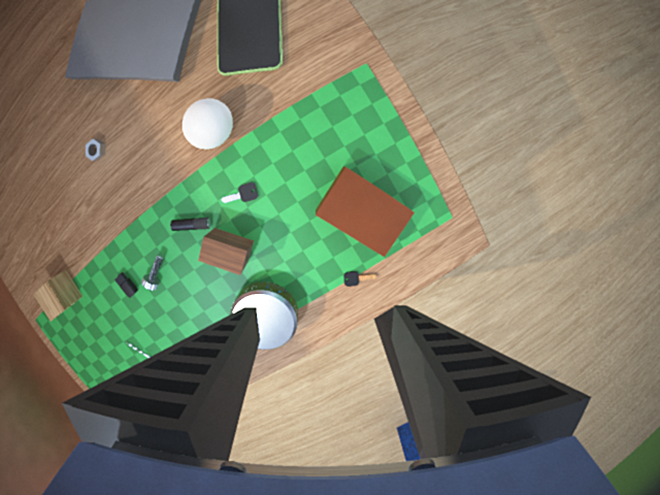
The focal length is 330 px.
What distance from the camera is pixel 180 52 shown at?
31.1cm

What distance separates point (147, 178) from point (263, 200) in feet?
0.512

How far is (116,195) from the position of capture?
0.369 metres

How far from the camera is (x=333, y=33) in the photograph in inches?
12.96

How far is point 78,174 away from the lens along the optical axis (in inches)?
14.05

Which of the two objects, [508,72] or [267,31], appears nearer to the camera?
[267,31]

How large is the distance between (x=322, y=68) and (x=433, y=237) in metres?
0.249

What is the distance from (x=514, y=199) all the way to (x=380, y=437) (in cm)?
141.7

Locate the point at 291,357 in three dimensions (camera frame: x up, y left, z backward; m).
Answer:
(-0.156, 0.055, -0.446)

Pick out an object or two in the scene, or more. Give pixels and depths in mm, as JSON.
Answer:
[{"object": "key", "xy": [243, 193], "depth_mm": 374}, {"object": "block", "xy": [363, 211], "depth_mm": 358}, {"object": "bolt", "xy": [152, 277], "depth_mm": 385}, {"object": "can", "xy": [270, 312], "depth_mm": 384}, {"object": "battery", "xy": [190, 224], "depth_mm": 370}, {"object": "ball", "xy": [207, 123], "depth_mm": 302}]

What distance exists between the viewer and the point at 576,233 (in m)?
1.322

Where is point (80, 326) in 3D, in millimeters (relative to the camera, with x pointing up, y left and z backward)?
(-129, 408, -420)

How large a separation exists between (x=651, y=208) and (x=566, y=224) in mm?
816

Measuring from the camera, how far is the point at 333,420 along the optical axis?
5.087 ft

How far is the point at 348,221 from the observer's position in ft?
1.182

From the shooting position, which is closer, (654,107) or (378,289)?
(378,289)

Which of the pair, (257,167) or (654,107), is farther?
(654,107)

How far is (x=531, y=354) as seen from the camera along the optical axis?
1509 millimetres
